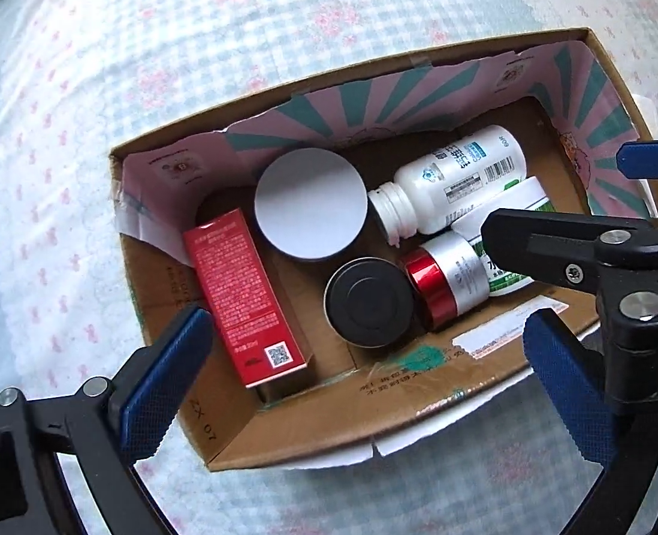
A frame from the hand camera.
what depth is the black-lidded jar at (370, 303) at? Roughly 20.7cm
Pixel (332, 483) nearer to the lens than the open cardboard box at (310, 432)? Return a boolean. False
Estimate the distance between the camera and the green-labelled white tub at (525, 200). Roughly 18.9cm
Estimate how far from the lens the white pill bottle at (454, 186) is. Roughly 20.8cm
